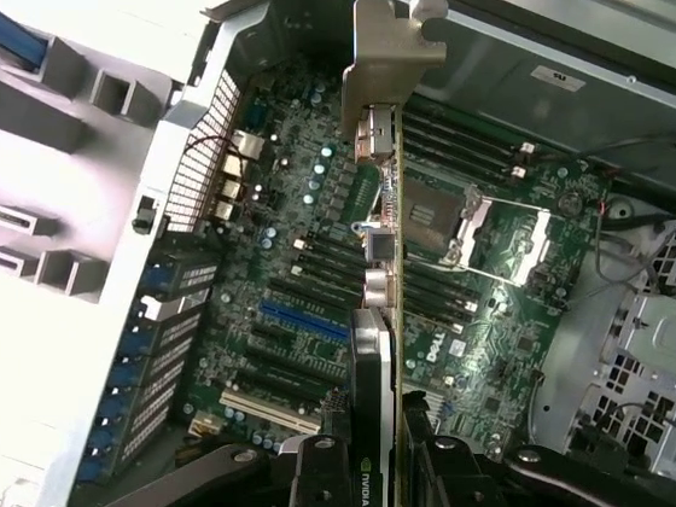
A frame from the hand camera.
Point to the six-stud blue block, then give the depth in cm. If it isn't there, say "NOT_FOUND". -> NOT_FOUND
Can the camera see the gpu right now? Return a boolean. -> true
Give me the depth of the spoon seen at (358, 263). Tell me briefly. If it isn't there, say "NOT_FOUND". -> NOT_FOUND
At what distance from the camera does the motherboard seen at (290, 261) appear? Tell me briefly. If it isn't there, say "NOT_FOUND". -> About 40.1 cm from the camera.
